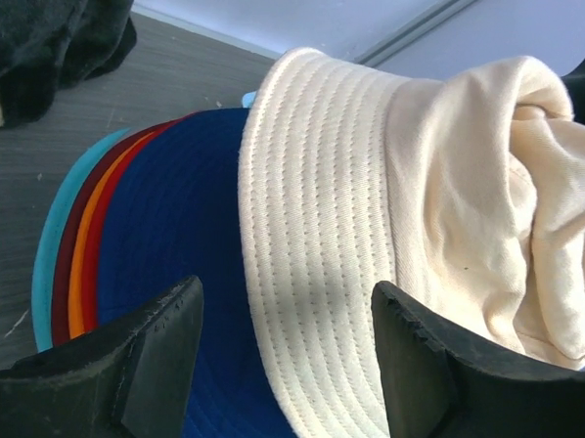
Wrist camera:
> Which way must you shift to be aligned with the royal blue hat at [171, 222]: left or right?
Should be left.
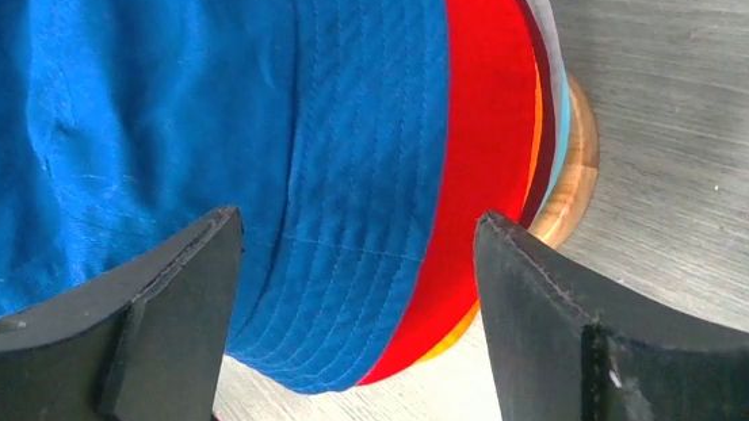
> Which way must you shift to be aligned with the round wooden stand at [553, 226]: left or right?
Should be right.
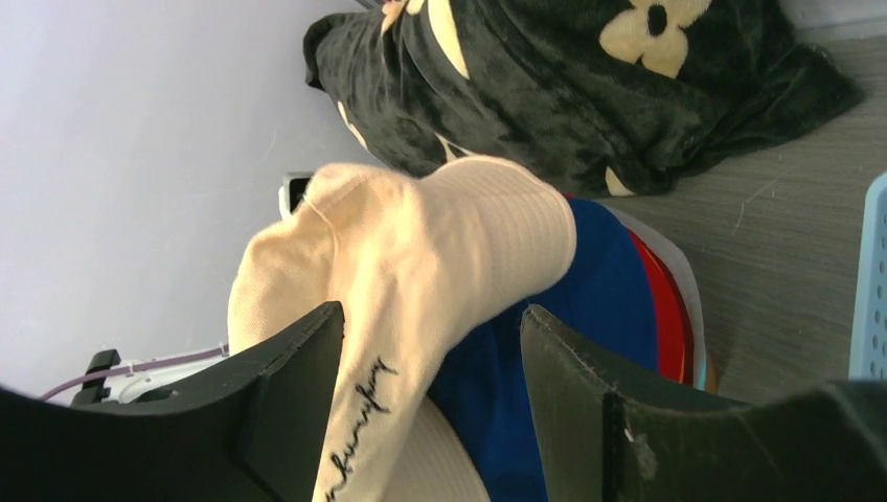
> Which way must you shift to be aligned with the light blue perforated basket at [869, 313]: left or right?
Should be right.
